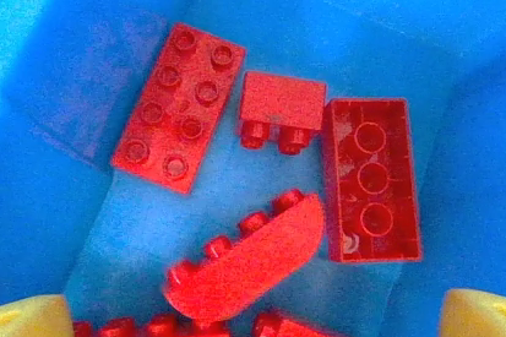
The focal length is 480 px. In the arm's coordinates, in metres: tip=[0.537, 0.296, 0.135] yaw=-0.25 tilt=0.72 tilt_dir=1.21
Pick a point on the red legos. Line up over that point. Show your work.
Red legos: at (262, 256)
Spot straight below the gripper: (236, 297)
Gap right in the image ≈ 0.009 m
Gap up in the image ≈ 0.014 m
Image right, in the arm's axes = (cos(yaw), sin(yaw)) = (cos(-0.25), sin(-0.25)) = (0.969, -0.247)
Image up, in the arm's axes = (-sin(yaw), cos(yaw)) = (0.247, 0.969)
Move = gap right × image right + gap up × image up = 0.009 × (0.969, -0.247) + 0.014 × (0.247, 0.969) = (0.012, 0.011) m
New position = tip + move = (0.537, 0.296) + (0.012, 0.011) = (0.549, 0.307) m
Distance to move = √(0.012² + 0.011²) = 0.016 m
Lined up before moving (within 0.02 m)? 0.016 < 0.02, so yes
